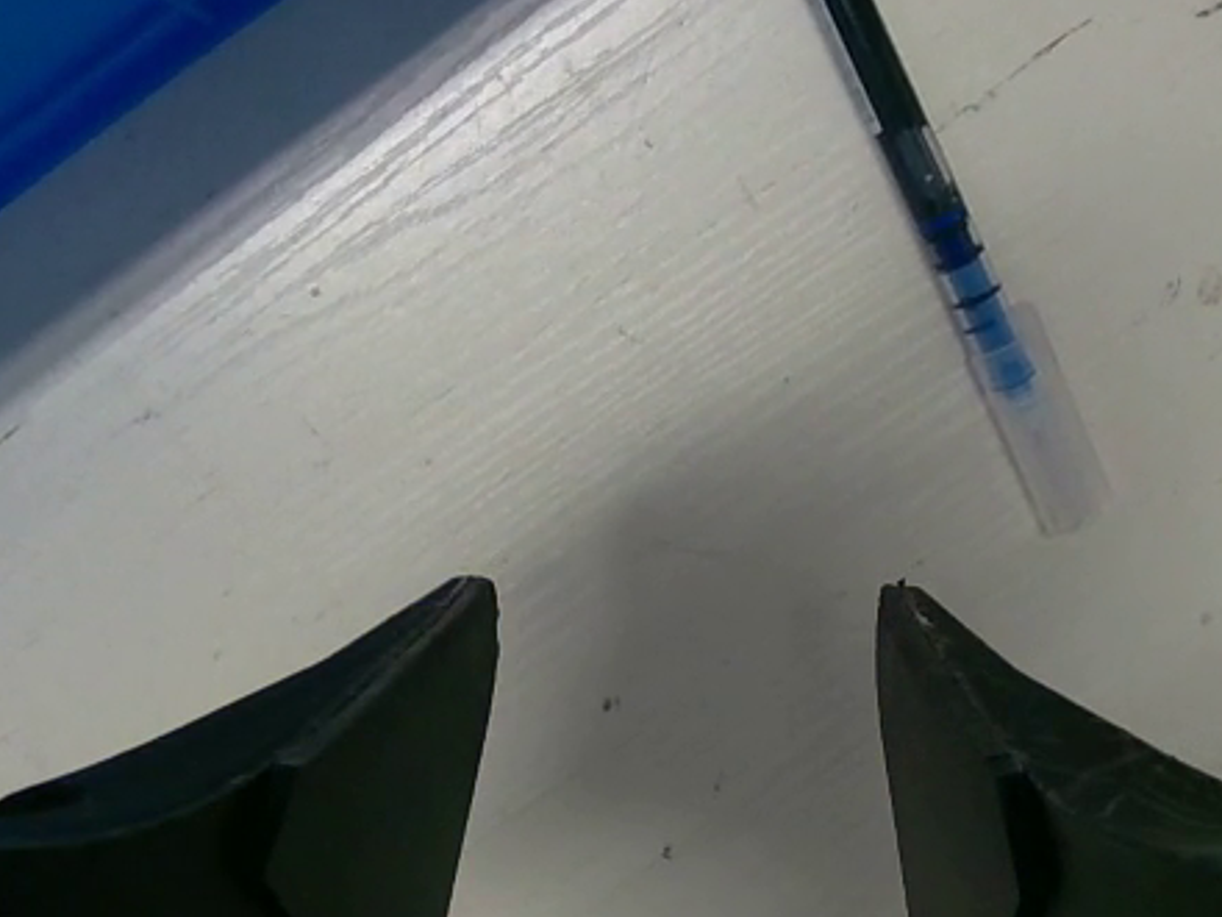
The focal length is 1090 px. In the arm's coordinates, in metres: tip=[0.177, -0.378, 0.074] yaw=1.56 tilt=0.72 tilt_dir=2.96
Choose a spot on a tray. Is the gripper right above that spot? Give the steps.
Tray: at (20, 1)
Spot straight below the gripper: (648, 515)
Gap right in the image ≈ -0.082 m
Gap up in the image ≈ 0.079 m
Image right, in the arm's axes = (cos(yaw), sin(yaw)) = (cos(1.56), sin(1.56)) = (0.011, 1.000)
Image up, in the arm's axes = (-sin(yaw), cos(yaw)) = (-1.000, 0.011)
Move = gap right * image right + gap up * image up = -0.082 * (0.011, 1.000) + 0.079 * (-1.000, 0.011) = (-0.080, -0.081) m
Goal = tip + move = (0.177, -0.378) + (-0.080, -0.081) = (0.097, -0.459) m
Distance to move = sqrt((-0.080)^2 + (-0.081)^2) = 0.114 m
Lined up (within 0.02 m)? 0.114 >= 0.02, so no
